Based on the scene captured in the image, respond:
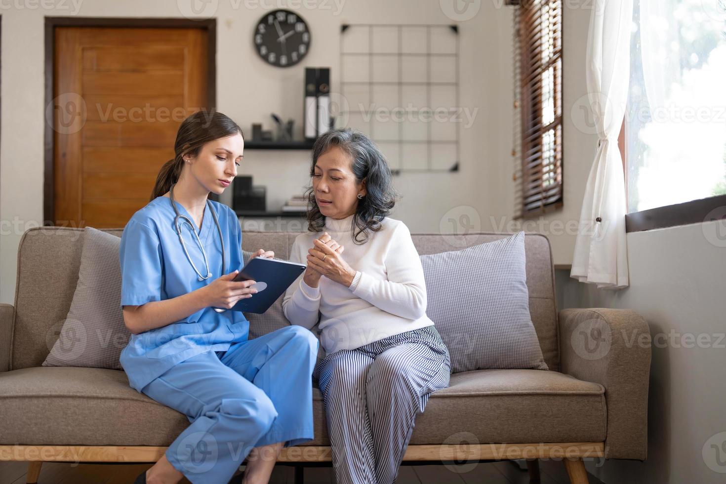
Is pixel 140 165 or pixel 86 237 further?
pixel 140 165

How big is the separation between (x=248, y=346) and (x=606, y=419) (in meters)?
0.94

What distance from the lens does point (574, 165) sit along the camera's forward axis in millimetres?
2814

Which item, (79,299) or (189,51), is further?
(189,51)

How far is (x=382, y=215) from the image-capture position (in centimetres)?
194

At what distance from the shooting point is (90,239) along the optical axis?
1973 mm

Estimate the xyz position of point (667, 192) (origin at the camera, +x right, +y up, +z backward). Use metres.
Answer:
(0.93, 0.15, -1.96)

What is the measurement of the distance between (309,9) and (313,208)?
243 centimetres

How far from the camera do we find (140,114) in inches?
160

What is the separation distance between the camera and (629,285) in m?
2.07

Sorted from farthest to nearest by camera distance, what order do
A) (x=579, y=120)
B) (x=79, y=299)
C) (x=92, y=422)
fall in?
(x=579, y=120)
(x=79, y=299)
(x=92, y=422)

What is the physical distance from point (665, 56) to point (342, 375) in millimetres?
1349

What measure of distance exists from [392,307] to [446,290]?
1.10 feet

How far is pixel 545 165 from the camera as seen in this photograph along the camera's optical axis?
3.16 m

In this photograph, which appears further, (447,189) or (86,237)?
(447,189)

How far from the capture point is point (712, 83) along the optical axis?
5.71 feet

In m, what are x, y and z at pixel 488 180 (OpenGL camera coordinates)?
(0.80, 0.39, -4.06)

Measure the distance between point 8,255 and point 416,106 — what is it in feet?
8.80

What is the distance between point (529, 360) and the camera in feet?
6.37

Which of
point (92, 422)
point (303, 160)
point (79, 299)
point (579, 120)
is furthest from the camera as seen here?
point (303, 160)

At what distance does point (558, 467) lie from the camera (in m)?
2.30

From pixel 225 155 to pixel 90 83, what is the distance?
2799 millimetres

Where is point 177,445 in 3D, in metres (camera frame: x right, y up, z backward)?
(-0.41, -0.45, -1.42)
